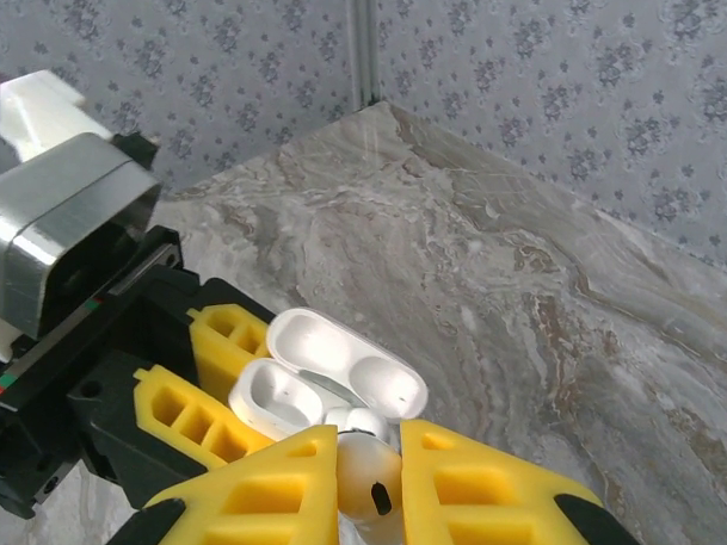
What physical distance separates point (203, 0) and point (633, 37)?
536mm

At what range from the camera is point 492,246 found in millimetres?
560

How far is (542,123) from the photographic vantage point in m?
0.62

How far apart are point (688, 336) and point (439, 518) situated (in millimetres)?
504

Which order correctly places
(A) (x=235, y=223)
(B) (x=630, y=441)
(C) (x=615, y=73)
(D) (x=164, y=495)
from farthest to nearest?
1. (A) (x=235, y=223)
2. (C) (x=615, y=73)
3. (B) (x=630, y=441)
4. (D) (x=164, y=495)

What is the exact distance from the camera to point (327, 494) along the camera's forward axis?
6.6 cm

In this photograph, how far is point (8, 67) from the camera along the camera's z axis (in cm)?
53.2

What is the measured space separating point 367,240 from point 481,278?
5.81 inches

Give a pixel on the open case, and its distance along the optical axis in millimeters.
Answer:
(293, 388), 158 millimeters

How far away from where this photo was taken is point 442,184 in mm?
653

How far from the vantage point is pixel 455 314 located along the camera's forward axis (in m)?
0.49

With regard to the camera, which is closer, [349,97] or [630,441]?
[630,441]

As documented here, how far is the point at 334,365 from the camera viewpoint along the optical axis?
16.0 centimetres

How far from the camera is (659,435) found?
389 millimetres

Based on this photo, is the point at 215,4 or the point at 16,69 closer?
the point at 16,69

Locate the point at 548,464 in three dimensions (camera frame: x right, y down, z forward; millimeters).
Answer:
(151, 157, 379)

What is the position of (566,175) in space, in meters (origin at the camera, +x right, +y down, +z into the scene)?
(0.278, -0.133, 0.636)

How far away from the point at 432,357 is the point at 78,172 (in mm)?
385
